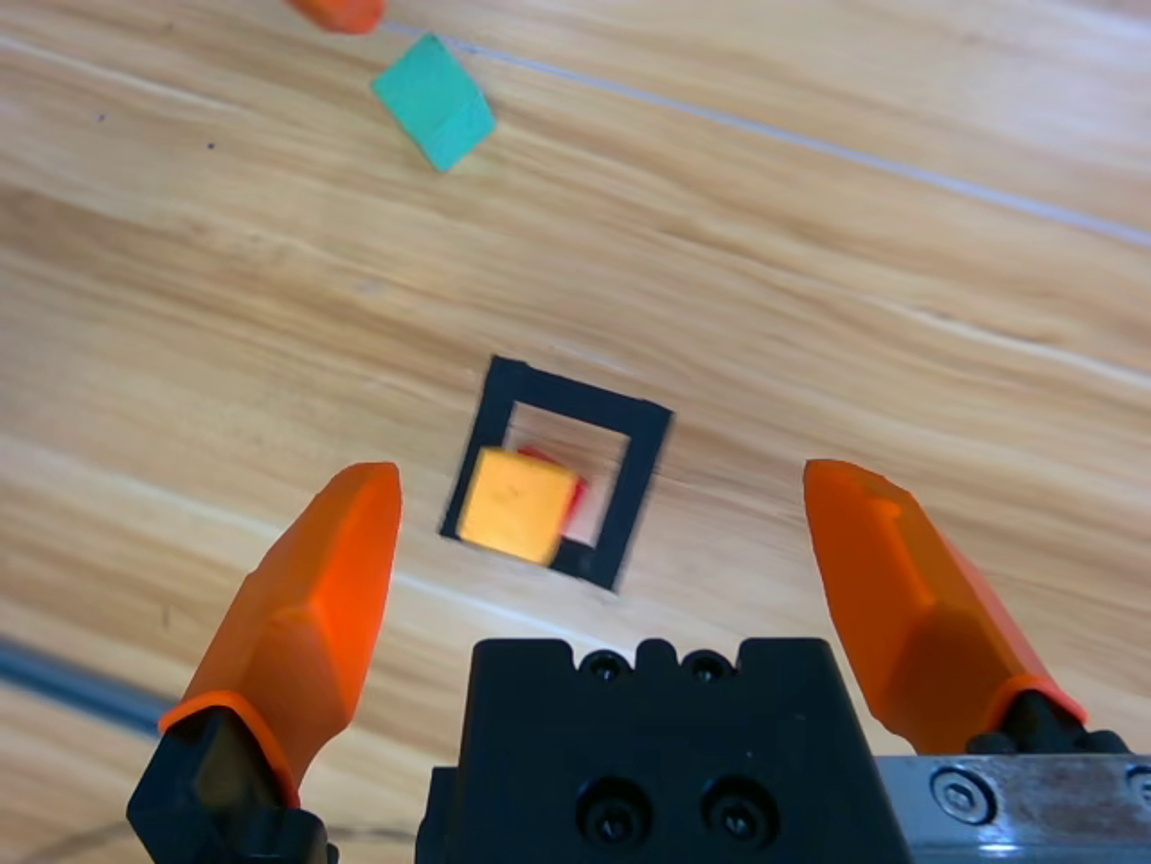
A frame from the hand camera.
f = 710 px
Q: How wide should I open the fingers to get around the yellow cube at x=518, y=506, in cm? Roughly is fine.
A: 4 centimetres
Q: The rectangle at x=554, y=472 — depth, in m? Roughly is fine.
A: 0.30 metres
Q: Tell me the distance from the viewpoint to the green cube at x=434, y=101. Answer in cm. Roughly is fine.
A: 34 centimetres
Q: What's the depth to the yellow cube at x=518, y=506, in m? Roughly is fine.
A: 0.30 metres
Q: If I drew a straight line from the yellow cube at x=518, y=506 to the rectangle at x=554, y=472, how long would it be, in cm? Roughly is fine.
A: 2 centimetres
